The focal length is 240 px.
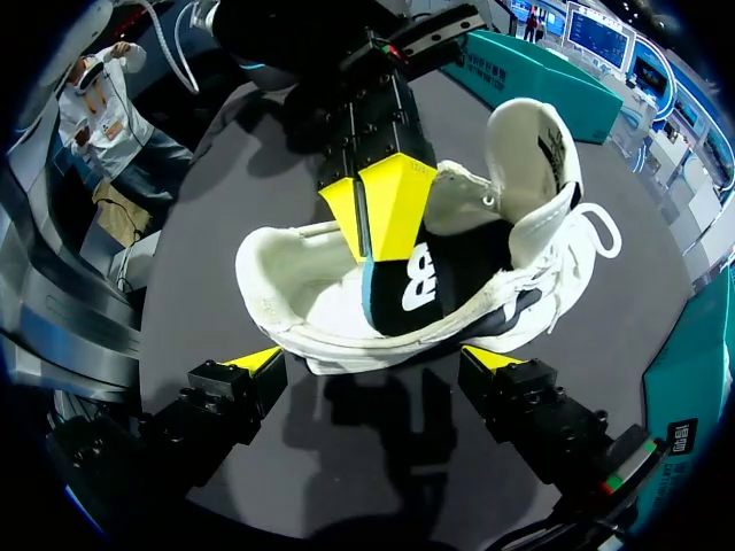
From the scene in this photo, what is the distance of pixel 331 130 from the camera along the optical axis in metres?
0.107

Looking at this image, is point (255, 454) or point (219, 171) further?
point (219, 171)

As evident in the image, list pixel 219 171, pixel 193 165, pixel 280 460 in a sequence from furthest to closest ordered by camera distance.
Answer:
pixel 193 165
pixel 219 171
pixel 280 460

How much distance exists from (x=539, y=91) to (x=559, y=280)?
309 mm

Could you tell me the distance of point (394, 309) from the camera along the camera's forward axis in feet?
0.331

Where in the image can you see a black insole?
(432, 281)

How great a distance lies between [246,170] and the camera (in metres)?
0.317

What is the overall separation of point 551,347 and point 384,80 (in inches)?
9.41

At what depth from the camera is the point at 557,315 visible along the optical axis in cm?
14.9

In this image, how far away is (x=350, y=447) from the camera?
0.498 ft

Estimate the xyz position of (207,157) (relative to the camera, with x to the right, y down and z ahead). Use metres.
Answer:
(-0.322, -0.208, 0.361)

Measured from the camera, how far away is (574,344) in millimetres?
165

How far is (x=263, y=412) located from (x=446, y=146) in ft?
1.148

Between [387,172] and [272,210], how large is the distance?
0.747 feet

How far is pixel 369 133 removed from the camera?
88 mm

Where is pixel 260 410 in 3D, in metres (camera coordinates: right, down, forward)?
(-0.044, 0.057, 0.076)

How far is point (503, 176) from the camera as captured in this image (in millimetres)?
110
